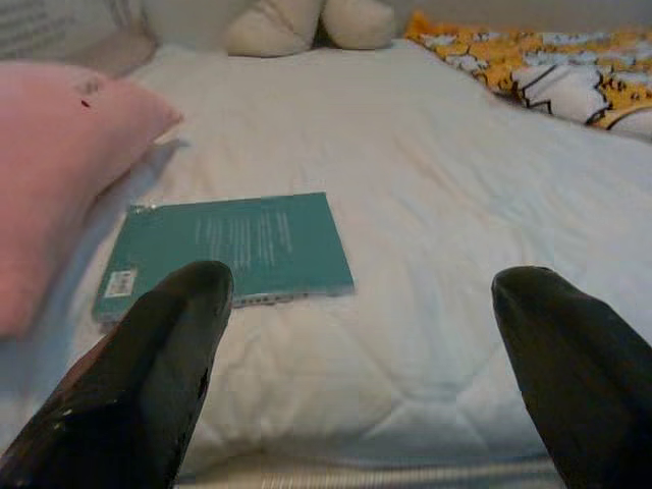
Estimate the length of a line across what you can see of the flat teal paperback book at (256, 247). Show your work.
True size ≈ 22.7 cm
Edges: (106, 267), (339, 236)
Size in the image = √((339 - 106)² + (267 - 236)²) = 235 px
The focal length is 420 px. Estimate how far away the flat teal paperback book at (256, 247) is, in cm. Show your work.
Distance = focal length × true size / size in the image = 420 × 22.7 / 235 = 40.6 cm
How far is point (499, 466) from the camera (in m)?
0.325
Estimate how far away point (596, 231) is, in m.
0.440
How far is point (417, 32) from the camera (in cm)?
130.8
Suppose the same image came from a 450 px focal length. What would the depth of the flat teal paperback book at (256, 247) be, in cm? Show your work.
Distance = focal length × true size / size in the image = 450 × 22.7 / 235 = 43.5 cm
